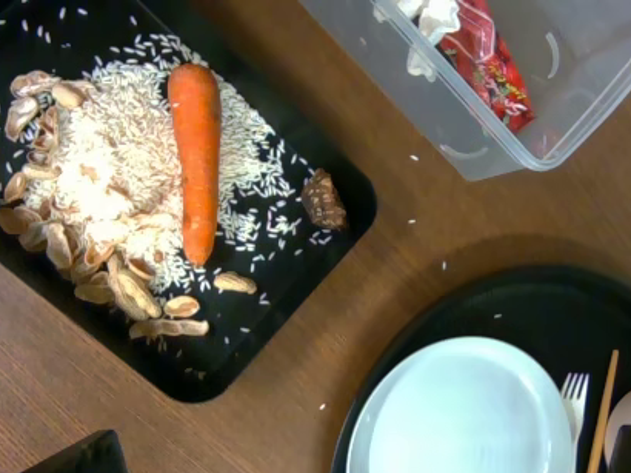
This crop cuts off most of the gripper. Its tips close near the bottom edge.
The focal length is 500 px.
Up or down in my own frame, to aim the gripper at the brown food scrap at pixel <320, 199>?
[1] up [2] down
[2] down
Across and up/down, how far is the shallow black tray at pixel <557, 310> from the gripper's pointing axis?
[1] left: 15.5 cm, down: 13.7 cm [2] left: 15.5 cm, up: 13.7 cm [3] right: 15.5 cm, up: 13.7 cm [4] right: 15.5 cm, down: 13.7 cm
[4] right: 15.5 cm, down: 13.7 cm
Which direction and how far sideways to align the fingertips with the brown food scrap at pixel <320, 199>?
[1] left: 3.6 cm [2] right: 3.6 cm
[1] left: 3.6 cm
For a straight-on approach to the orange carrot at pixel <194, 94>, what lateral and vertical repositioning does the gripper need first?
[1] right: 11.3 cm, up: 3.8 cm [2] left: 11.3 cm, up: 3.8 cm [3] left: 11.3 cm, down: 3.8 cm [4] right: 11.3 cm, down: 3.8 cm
[2] left: 11.3 cm, up: 3.8 cm
